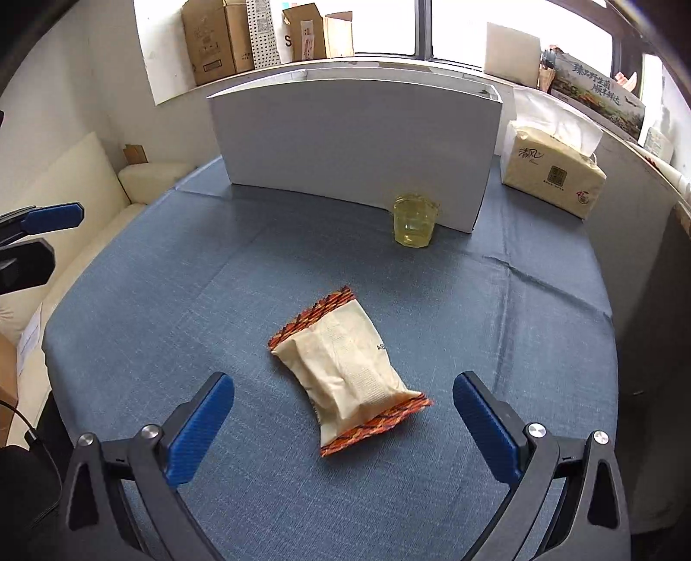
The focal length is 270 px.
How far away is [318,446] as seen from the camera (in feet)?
0.397

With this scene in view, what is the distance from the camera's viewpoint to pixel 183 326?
170 mm

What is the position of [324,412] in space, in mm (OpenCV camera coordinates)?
(-8, 56, 123)

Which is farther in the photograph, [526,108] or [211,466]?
[526,108]

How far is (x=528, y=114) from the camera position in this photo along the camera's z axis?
0.207 meters

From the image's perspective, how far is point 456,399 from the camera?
104 millimetres

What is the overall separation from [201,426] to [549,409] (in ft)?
0.603

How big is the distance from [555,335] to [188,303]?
0.904ft

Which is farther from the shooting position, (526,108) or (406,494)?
(526,108)

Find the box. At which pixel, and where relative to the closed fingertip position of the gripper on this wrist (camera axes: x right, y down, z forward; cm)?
(359, 147), offset (1.4, -16.1, 6.3)

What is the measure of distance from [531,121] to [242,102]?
1.103 ft

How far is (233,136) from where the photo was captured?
0.763 feet

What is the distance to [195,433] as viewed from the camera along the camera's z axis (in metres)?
0.072

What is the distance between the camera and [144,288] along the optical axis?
0.197 meters

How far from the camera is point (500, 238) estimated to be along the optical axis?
204 mm

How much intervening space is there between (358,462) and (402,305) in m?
0.100

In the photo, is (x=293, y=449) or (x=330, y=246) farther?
(x=330, y=246)

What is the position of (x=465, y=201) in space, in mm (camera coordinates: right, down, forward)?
(100, -79, 187)
